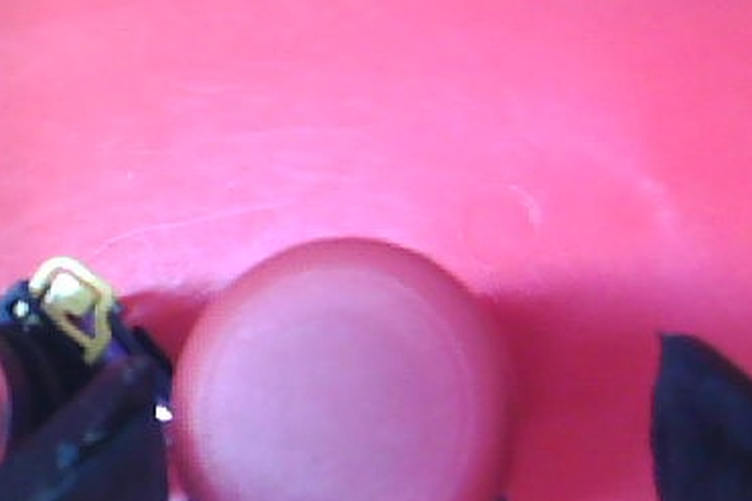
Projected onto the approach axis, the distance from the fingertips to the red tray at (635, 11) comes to 10 centimeters.
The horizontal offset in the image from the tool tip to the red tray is 4 centimeters to the right.
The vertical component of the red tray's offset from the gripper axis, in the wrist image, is 3 centimeters up.
